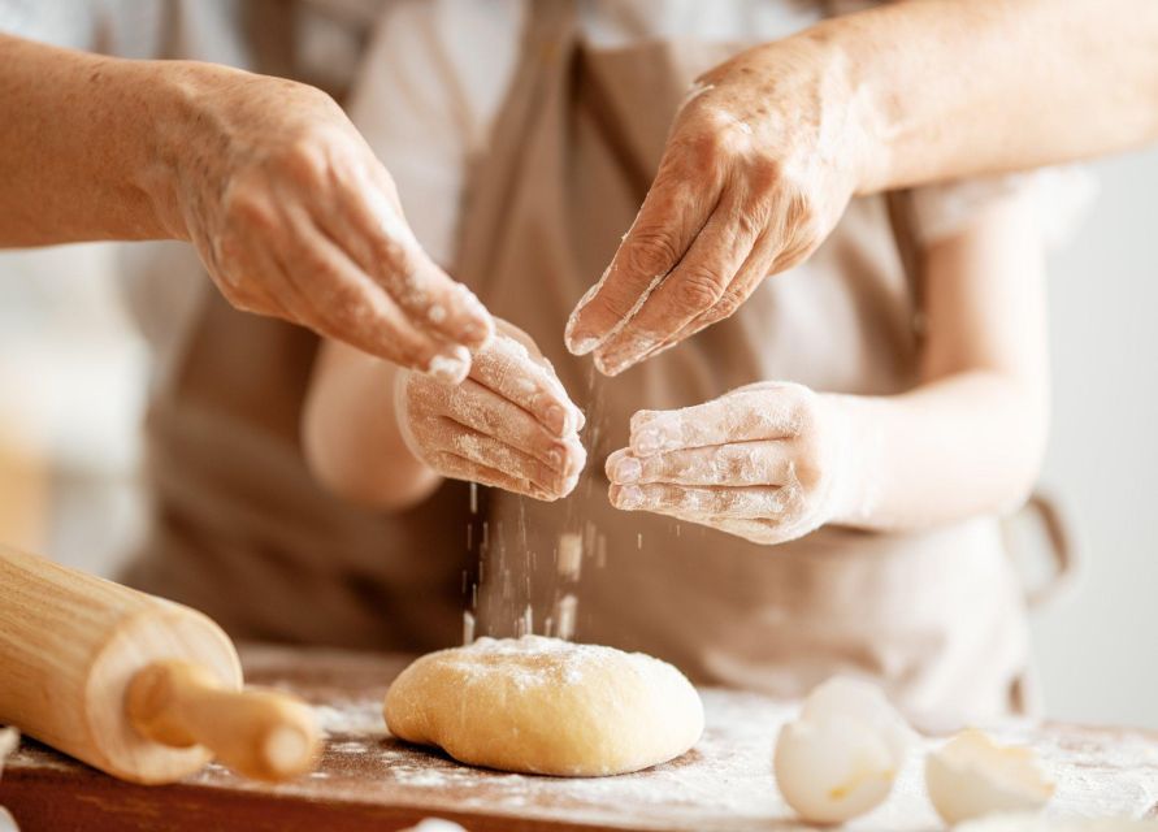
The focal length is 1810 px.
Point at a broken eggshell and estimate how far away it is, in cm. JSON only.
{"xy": [984, 779], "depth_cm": 64.3}
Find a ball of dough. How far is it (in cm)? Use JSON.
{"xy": [546, 706], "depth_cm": 71.0}
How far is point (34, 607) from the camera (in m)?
0.682
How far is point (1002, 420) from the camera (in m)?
0.892
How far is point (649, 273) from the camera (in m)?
0.717
